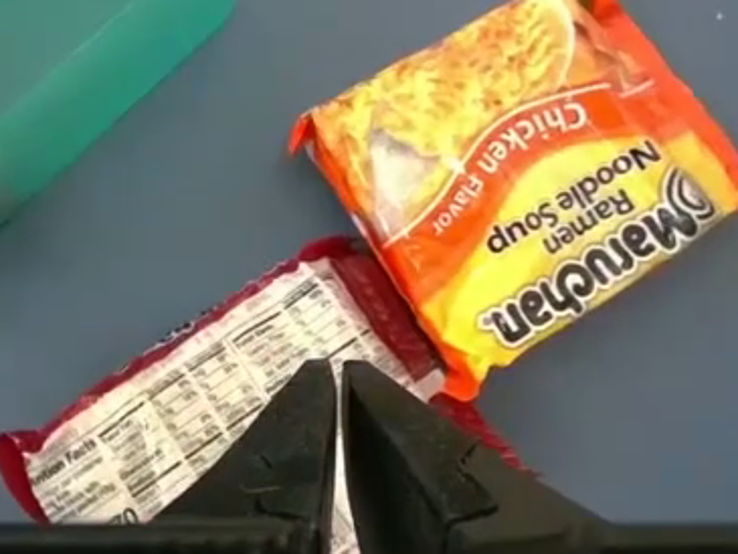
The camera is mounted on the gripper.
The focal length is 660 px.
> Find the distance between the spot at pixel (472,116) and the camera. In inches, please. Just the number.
8.9
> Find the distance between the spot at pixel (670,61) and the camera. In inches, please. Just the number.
10.9
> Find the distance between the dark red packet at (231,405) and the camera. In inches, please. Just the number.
7.9
